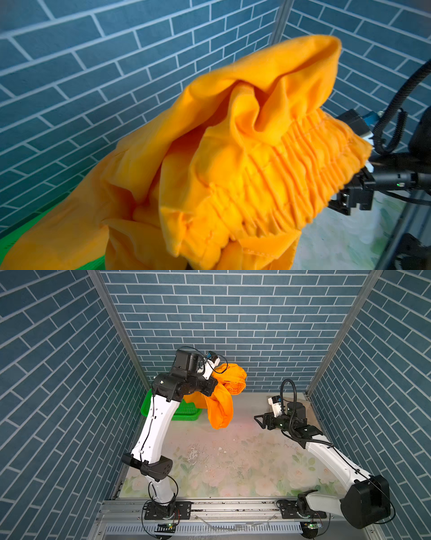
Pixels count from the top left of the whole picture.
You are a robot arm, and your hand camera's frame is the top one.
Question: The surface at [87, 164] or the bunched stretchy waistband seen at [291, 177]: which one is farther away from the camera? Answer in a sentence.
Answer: Comparing the surface at [87, 164] with the bunched stretchy waistband seen at [291, 177], the object at greater depth is the surface at [87, 164].

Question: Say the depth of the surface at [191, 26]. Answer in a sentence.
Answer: The surface at [191, 26] appears at a camera distance of 41.7 cm.

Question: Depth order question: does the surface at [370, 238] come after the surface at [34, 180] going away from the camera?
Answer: yep

